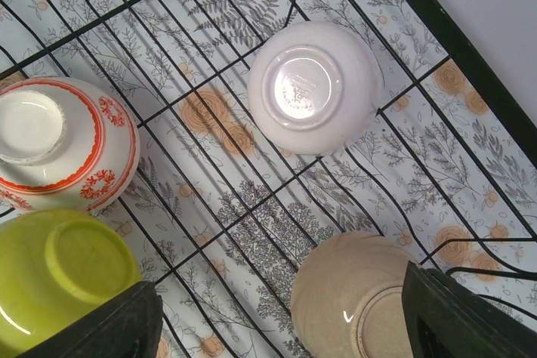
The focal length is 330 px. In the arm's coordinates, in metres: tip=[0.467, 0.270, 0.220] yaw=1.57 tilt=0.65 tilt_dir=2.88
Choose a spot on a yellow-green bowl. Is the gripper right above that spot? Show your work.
Yellow-green bowl: pixel (42, 268)
Going straight down, the gripper lands at: (241, 260)
Gap right in the image ≈ -0.112 m
Gap up in the image ≈ 0.002 m
Image right, in the arm's axes = (cos(yaw), sin(yaw)) = (cos(1.57), sin(1.57)) = (0.001, 1.000)
Image up, in the arm's axes = (-sin(yaw), cos(yaw)) = (-1.000, 0.001)
Move = gap right · image right + gap up · image up = -0.112 · (0.001, 1.000) + 0.002 · (-1.000, 0.001) = (-0.002, -0.112) m
Goal = tip + move = (0.467, 0.270) + (-0.002, -0.112) = (0.465, 0.158) m
Length of the move = √((-0.002)² + (-0.112)²) = 0.112 m
Lined up (within 0.02 m)? 0.112 ≥ 0.02, so no
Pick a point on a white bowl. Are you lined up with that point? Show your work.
White bowl: pixel (316, 83)
Going straight down, the gripper lands at: (241, 260)
Gap right in the image ≈ 0.046 m
Gap up in the image ≈ 0.128 m
Image right, in the arm's axes = (cos(yaw), sin(yaw)) = (cos(1.57), sin(1.57)) = (0.001, 1.000)
Image up, in the arm's axes = (-sin(yaw), cos(yaw)) = (-1.000, 0.001)
Move = gap right · image right + gap up · image up = 0.046 · (0.001, 1.000) + 0.128 · (-1.000, 0.001) = (-0.128, 0.046) m
Goal = tip + move = (0.467, 0.270) + (-0.128, 0.046) = (0.339, 0.316) m
Length of the move = √((-0.128)² + 0.046²) = 0.136 m
Lined up (within 0.02 m)? 0.136 ≥ 0.02, so no
